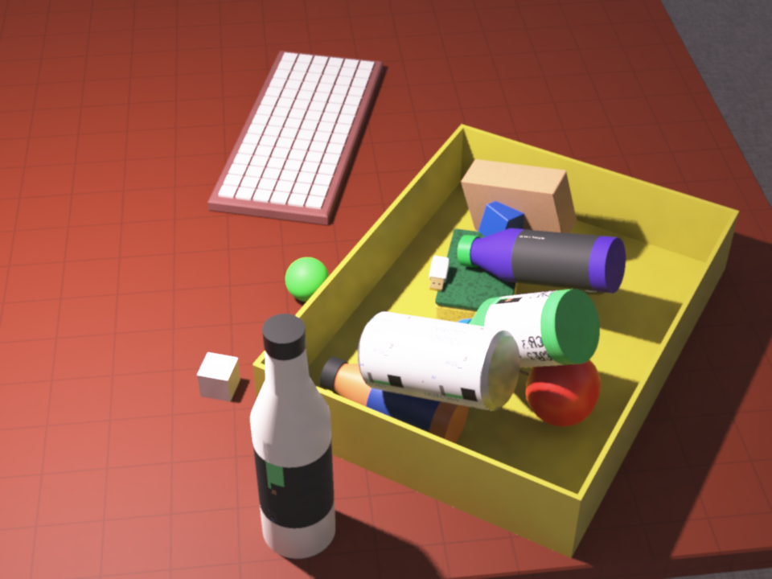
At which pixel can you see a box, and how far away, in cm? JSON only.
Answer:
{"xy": [521, 194], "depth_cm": 121.9}

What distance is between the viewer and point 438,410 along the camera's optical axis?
107.8cm

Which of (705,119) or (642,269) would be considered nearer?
(642,269)

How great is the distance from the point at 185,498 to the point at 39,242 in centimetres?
38.1

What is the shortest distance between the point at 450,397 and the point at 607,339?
0.798ft

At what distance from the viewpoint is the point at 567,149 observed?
4.691 feet

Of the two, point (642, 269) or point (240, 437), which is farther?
point (642, 269)

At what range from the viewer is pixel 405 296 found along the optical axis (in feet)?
4.096

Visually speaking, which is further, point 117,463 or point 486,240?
point 486,240

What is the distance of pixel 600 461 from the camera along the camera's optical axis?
3.288 feet

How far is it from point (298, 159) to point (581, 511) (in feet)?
1.849

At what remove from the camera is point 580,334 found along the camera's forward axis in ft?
3.458

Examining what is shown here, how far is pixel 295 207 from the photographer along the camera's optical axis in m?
1.333

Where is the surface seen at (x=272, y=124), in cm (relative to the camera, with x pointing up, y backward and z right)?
(18.7, -143.8, -12.9)

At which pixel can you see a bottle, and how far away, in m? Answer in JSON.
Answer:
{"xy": [545, 326], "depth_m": 1.037}

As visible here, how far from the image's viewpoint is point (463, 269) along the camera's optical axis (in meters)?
1.229

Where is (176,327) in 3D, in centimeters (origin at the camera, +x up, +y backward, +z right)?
(-3.7, -122.1, -20.1)

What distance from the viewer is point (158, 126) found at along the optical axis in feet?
4.801

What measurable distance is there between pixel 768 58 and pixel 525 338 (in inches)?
87.71
